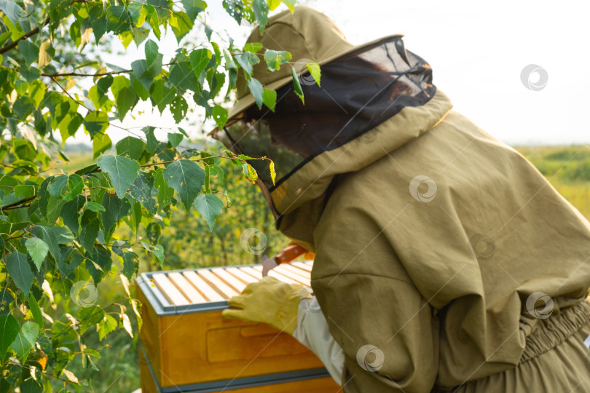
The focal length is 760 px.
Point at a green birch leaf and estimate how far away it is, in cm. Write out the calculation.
Pixel: (185, 180)
Edges: (178, 160), (190, 207)
Size in the image = √((190 − 178)² + (207 − 160)²) = 49 px
Real size ≈ 5.9 cm
Distance from the camera = focal length × real size ÷ size in the image = 760 × 5.9 ÷ 49 = 91.5 cm
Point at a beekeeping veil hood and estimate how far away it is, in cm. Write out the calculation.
Pixel: (323, 109)
Edges: (255, 168), (399, 35)
Size in the image = √((399 − 255)² + (168 − 35)²) = 196 px
Real size ≈ 34.7 cm
Distance from the camera = focal length × real size ÷ size in the image = 760 × 34.7 ÷ 196 = 134.6 cm
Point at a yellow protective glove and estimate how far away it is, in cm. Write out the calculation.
Pixel: (269, 303)
Edges: (223, 311), (311, 297)
Size in the image = √((311 − 223)² + (311 − 297)²) = 89 px
Real size ≈ 17.0 cm
Distance from the camera = focal length × real size ÷ size in the image = 760 × 17.0 ÷ 89 = 145.2 cm
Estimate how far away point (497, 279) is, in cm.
128.1
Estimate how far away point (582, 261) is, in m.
1.30
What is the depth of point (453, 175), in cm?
130.0
